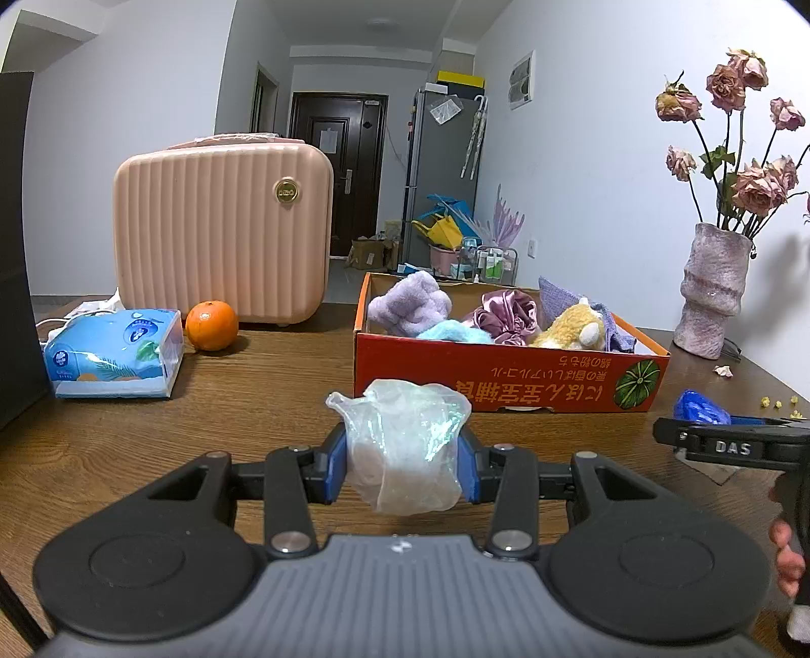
Which one is farther, camera-wise: the plastic bag near (403,428) or the purple plush near (414,304)?
A: the purple plush
B: the plastic bag
Answer:
A: the purple plush
How much distance separates the camera from the blue tissue pack near (122,353)?
A: 0.125 meters
B: 0.058 meters
C: 0.027 meters
D: 0.269 meters
Answer:
D: 0.269 meters
To pick up the purple plush near (414,304), how wide is it across?
A: 0.017 meters
B: 0.063 meters
C: 0.027 meters
D: 0.041 meters
Answer:
B: 0.063 meters
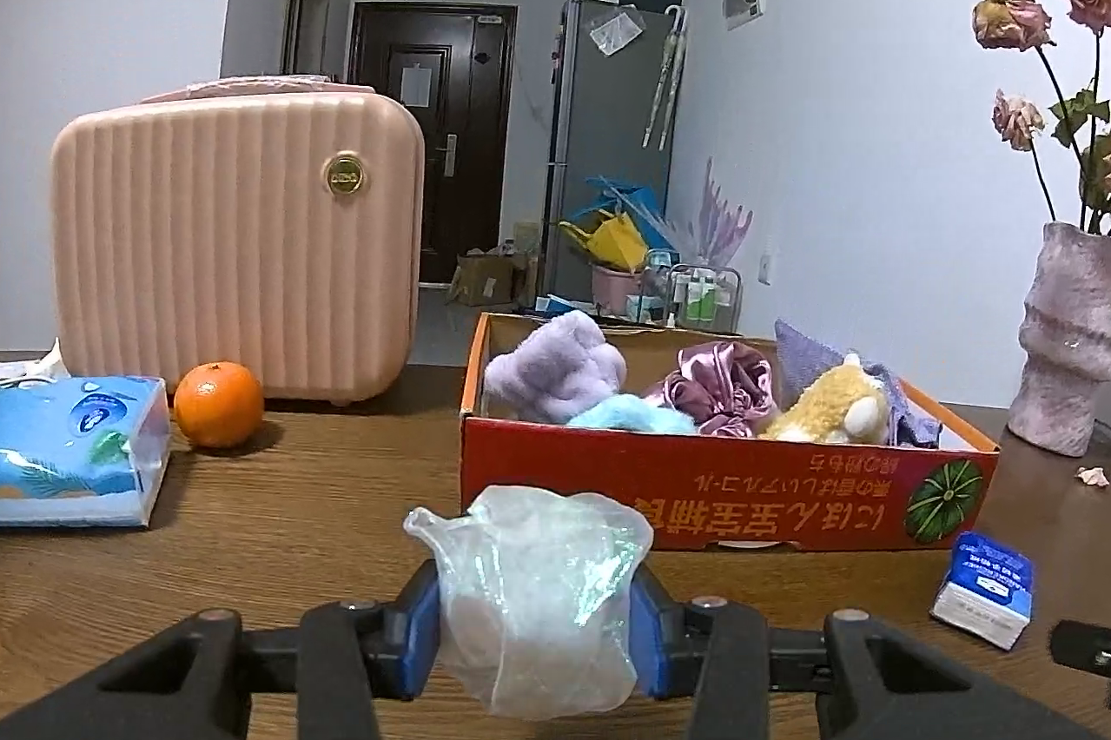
Which one is farther, camera-wise: the blue tissue pack near (69,452) or the translucent plastic bag near (537,570)?
A: the translucent plastic bag
B: the blue tissue pack
Answer:
B: the blue tissue pack
How much distance separates the camera from the purple plush near (565,366)?
A: 0.213 meters
B: 0.331 meters
C: 0.513 meters
Answer:
B: 0.331 meters
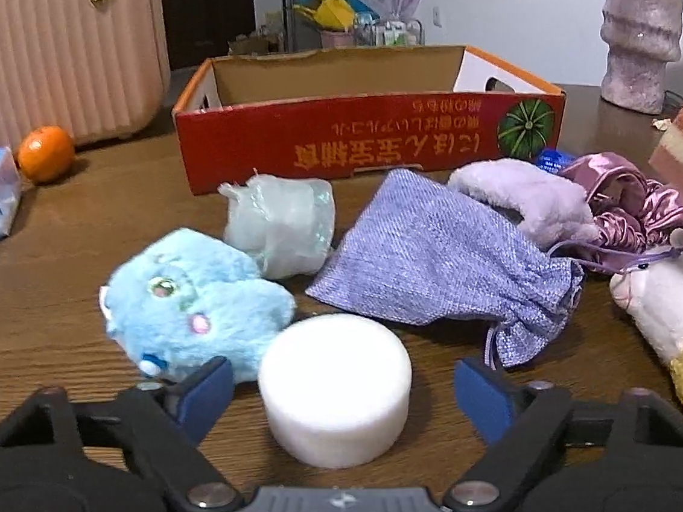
Which one is farther, camera-wise: the pink suitcase or the lilac drawstring bag near (426,253)?
A: the pink suitcase
B: the lilac drawstring bag
Answer:
A: the pink suitcase
How much distance separates the camera from the pink satin scrunchie?
A: 0.247 meters
B: 0.426 meters
Answer:
A: 0.247 meters
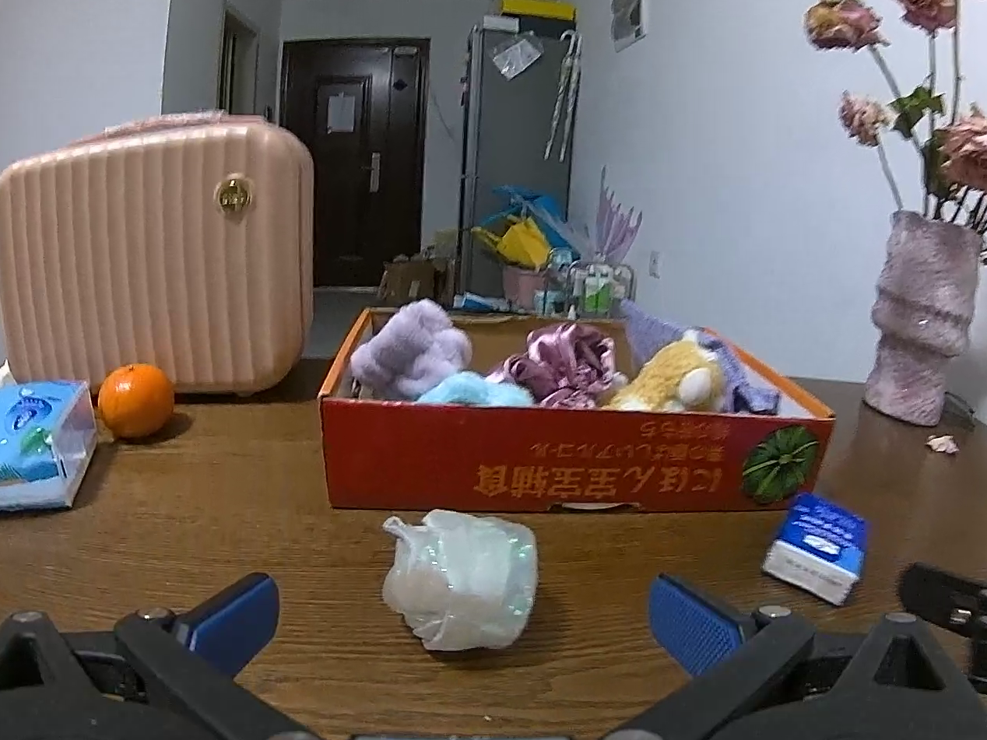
Which one is farther, camera-wise: the translucent plastic bag near (461,580) or the orange-red cardboard box?
A: the orange-red cardboard box
B: the translucent plastic bag
Answer:
A: the orange-red cardboard box
How much distance separates the camera from the pink ribbed case?
A: 0.204 meters
B: 0.402 meters
Answer:
B: 0.402 meters
